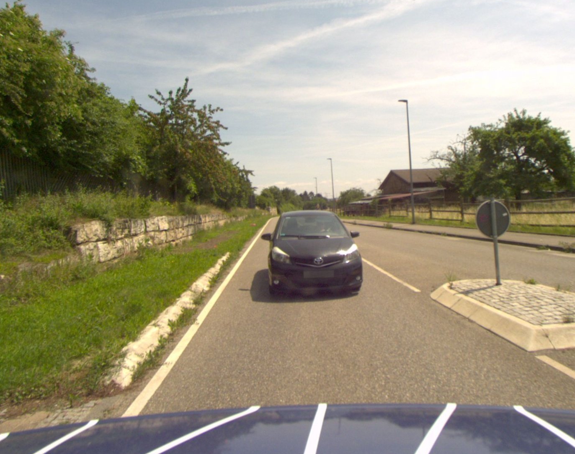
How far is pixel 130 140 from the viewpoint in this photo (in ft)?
46.5

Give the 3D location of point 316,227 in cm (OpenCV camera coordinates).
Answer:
(69, -1, 819)

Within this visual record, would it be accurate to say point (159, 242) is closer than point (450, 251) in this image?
No

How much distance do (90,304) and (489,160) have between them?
29998 millimetres

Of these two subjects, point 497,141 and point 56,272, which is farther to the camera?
point 497,141

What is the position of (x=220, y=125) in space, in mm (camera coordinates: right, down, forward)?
(-3451, -5498, 20883)

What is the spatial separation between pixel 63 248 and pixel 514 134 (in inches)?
1211

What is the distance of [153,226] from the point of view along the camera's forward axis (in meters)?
14.1

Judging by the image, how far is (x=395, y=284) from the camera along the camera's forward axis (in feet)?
25.8

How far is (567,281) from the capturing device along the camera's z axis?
24.1 feet

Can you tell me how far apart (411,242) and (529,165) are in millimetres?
16803

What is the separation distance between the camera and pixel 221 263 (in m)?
11.2

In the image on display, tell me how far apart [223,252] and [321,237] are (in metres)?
6.41

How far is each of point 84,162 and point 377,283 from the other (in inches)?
343

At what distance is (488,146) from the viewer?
28.0 meters

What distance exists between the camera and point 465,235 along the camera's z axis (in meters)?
16.4

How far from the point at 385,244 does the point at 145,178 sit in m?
11.0

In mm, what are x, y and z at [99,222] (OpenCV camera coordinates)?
(-4607, -127, 10026)

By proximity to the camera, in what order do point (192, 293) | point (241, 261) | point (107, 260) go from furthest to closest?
1. point (241, 261)
2. point (107, 260)
3. point (192, 293)

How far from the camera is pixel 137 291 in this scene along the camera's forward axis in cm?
773

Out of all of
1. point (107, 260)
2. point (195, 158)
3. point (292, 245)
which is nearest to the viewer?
point (292, 245)

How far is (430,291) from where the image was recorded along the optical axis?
7.18 meters
